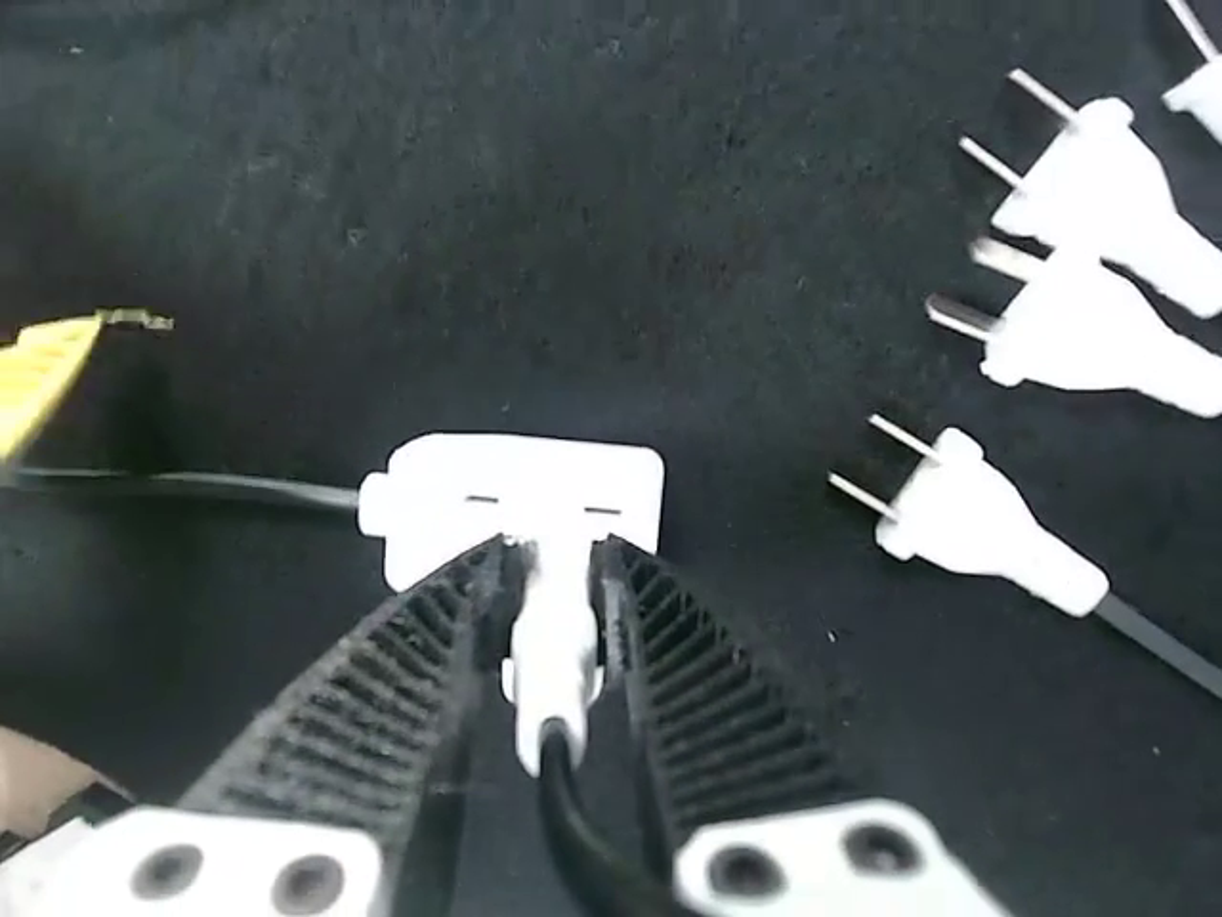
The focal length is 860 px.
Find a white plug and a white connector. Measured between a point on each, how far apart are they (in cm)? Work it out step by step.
White plug: at (957, 514), depth ≈ 15.8 cm
White connector: at (1079, 329), depth ≈ 15.1 cm
Difference across the image ≈ 3.8 cm
Depth difference = 15.8 − 15.1 = 0.7 cm
Straight-line distance = √(difference across the image² + depth difference²) = √(3.8² + 0.7²) = 3.9 cm
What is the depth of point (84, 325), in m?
0.154
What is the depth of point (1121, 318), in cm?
15.0
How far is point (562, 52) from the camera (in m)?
0.147
